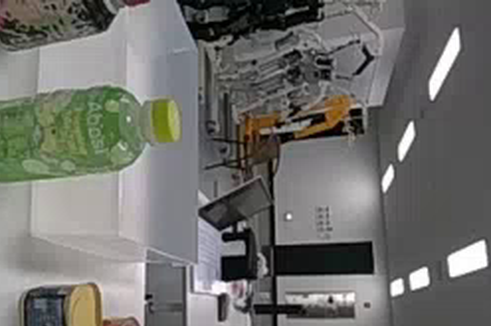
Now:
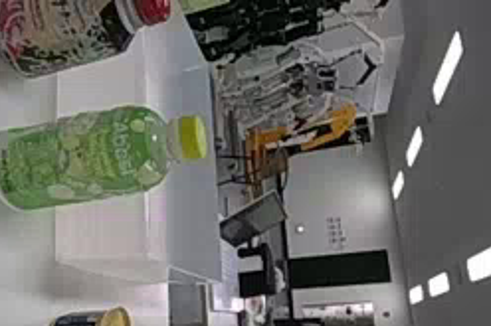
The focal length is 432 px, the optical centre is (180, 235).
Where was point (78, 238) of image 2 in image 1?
[53, 213]
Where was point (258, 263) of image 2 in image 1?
[241, 248]
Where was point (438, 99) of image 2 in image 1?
[433, 95]
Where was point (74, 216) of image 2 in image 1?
[49, 191]
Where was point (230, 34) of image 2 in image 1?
[230, 15]
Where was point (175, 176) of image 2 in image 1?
[155, 158]
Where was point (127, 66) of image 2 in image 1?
[110, 44]
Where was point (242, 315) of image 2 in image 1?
[222, 298]
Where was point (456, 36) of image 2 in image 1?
[455, 33]
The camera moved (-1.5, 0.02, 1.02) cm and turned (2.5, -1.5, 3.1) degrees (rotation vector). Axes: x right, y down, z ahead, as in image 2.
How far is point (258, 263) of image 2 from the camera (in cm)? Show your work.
Same point in image 1: (241, 248)
Lens distortion: small
Corrected for the turn = (241, 248) rotated by (-2.5, 1.5, -3.1) degrees = (254, 263)
Shift in x = 254 − 258 = -4 px, too small to triangulate
Depth ≈ 161.0 cm
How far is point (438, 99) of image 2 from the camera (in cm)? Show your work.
Same point in image 1: (433, 95)
Lens distortion: small
Corrected for the turn = (433, 95) rotated by (-2.5, 1.5, -3.1) degrees = (437, 100)
Shift in x = 437 − 438 = -1 px, too small to triangulate
Depth ≈ 570.6 cm
